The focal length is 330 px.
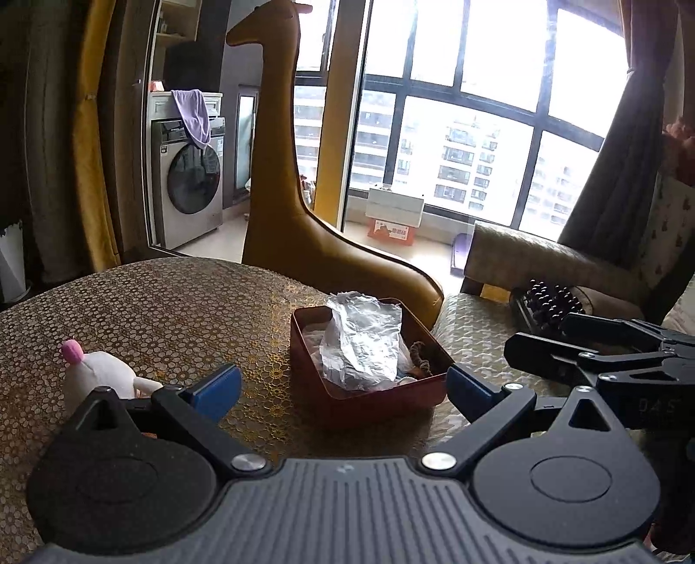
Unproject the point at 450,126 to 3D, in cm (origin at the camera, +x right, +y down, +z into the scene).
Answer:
(79.2, -120.7, 211.5)

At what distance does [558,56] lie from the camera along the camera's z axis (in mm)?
1531

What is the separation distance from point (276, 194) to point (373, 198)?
1478 mm

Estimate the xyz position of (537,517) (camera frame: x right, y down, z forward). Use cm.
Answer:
(3.2, 3.8, 3.7)

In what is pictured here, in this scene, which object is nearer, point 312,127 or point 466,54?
point 466,54

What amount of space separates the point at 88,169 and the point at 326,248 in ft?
4.194

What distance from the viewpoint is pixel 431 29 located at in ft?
5.835

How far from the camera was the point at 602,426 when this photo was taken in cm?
6.0

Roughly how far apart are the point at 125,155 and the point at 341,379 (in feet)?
5.237

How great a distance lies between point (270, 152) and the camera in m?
0.832

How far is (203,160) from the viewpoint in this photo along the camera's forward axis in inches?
70.84

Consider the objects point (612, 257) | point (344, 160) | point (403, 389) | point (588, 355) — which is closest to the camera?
point (588, 355)

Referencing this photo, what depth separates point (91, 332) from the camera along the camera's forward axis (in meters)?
0.420

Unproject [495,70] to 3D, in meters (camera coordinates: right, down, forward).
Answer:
(1.100, -1.591, 1.780)

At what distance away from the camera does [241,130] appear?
7.178ft

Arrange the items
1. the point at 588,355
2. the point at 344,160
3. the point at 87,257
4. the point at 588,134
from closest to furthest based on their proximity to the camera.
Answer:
1. the point at 588,355
2. the point at 344,160
3. the point at 87,257
4. the point at 588,134

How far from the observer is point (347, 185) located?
1.104m

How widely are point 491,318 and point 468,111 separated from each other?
1986 millimetres

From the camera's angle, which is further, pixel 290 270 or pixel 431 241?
pixel 431 241

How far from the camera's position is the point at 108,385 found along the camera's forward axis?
272 millimetres

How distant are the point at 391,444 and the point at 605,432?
328 mm

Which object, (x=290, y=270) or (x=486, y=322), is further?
(x=290, y=270)

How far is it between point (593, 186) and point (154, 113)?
6.391ft
